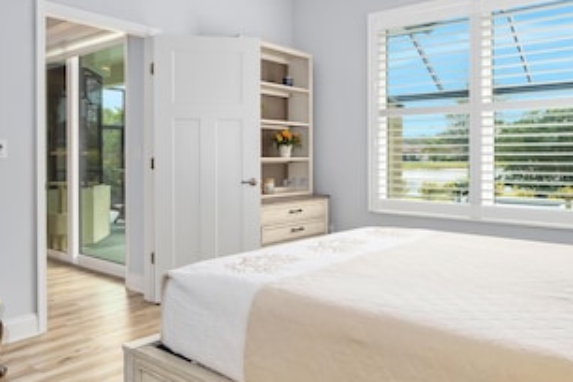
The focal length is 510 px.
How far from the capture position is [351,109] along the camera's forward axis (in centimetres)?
451

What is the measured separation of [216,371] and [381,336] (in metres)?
0.63

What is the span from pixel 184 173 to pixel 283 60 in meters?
1.57

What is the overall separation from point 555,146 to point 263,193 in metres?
2.26

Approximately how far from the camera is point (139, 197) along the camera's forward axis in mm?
4071

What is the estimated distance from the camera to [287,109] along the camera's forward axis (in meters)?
4.83

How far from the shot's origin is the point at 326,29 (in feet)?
15.2

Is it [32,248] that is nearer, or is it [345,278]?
[345,278]

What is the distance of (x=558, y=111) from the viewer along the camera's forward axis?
11.5 ft

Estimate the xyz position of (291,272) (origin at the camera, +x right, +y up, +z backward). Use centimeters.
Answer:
(1, -29, -189)

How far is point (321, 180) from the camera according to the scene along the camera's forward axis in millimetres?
4768

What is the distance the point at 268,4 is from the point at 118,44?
145 centimetres

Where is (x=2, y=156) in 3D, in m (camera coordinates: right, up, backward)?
(-1.65, 0.21, -2.93)

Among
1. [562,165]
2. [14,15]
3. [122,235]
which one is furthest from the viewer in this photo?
[122,235]

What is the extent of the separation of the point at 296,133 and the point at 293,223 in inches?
36.8

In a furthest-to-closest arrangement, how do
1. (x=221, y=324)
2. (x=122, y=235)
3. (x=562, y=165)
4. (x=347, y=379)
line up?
(x=122, y=235) > (x=562, y=165) > (x=221, y=324) > (x=347, y=379)

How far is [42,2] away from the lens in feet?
9.85

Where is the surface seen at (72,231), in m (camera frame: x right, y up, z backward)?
(-2.16, -0.39, -5.15)

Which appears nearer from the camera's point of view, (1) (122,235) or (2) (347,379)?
(2) (347,379)

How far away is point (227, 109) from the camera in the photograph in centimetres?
389

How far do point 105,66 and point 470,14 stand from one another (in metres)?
3.42

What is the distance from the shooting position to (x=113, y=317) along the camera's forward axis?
351 centimetres
